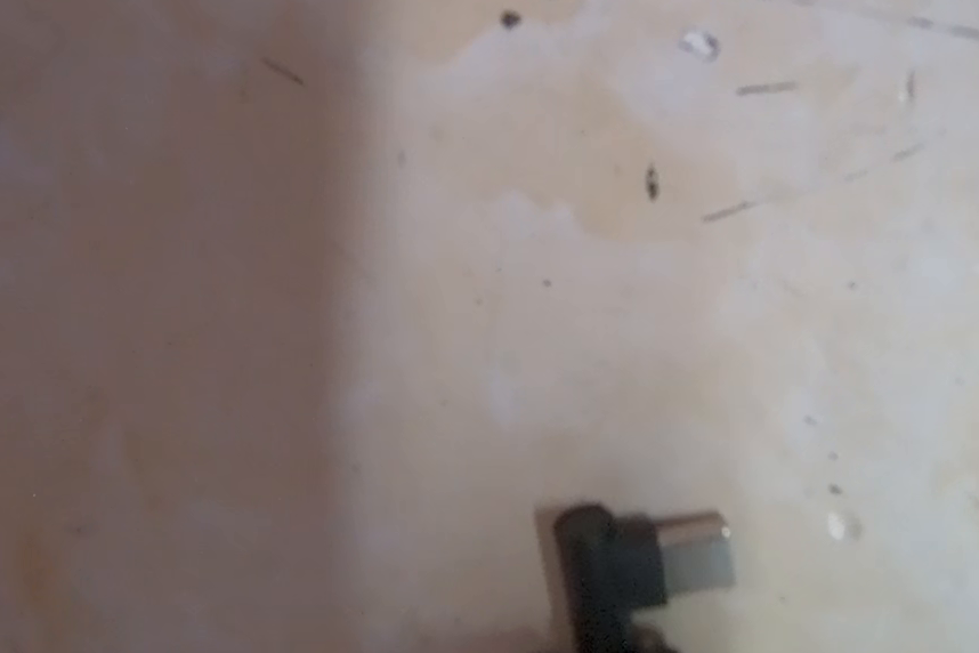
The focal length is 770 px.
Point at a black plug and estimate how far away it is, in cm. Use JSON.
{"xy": [631, 559], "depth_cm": 8.8}
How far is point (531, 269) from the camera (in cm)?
8.6
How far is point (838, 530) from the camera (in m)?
0.087
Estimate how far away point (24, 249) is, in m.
0.095
